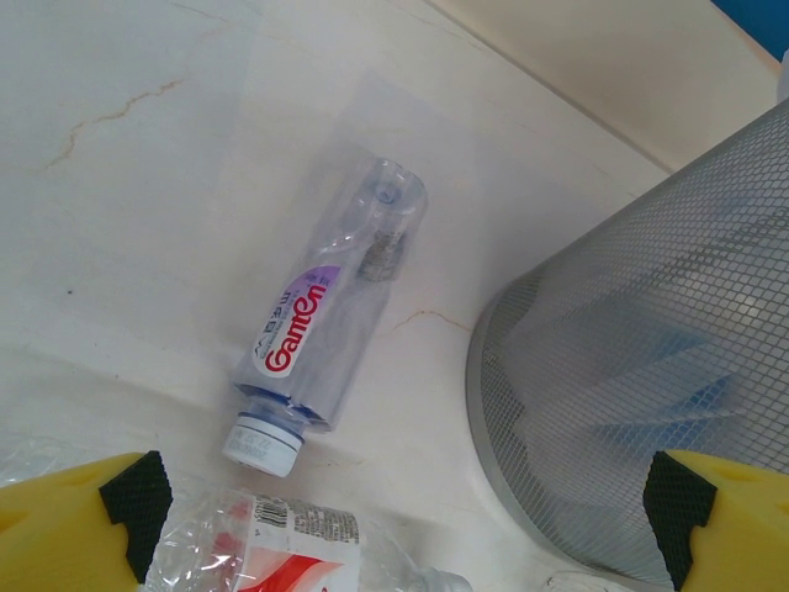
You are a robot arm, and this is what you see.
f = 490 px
To hide the white cap @ column 259, row 444, which half of the photo should you cover, the left or right? Return JSON.
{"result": "left"}

Would it be a mistake to say the bottle @ column 294, row 375 is smaller than the white cap @ column 259, row 444? Return JSON.
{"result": "yes"}

Which would need a bigger patch of clear table to be put down, the white cap @ column 259, row 444 or the bottle @ column 294, row 375? Return JSON.
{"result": "the bottle"}

